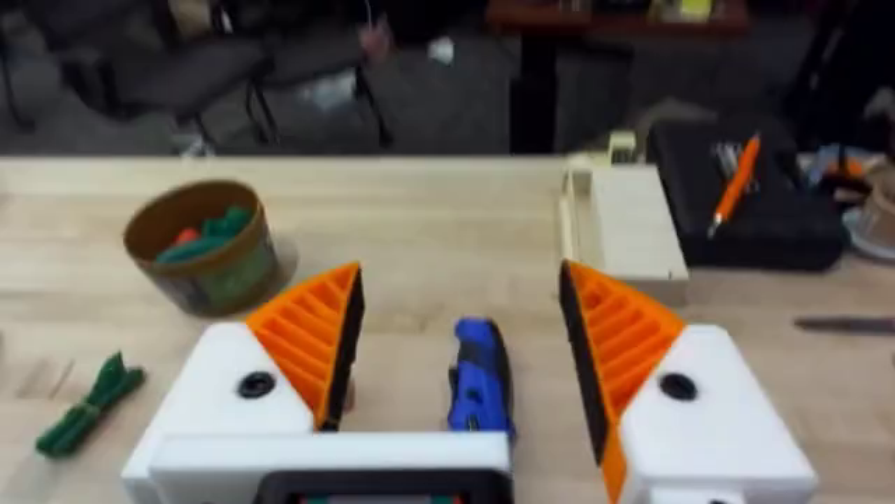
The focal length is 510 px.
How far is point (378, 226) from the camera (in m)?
0.65
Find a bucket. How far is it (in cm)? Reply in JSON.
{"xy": [216, 282], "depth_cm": 51.8}
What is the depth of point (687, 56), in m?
2.71
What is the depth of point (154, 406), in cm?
49.4
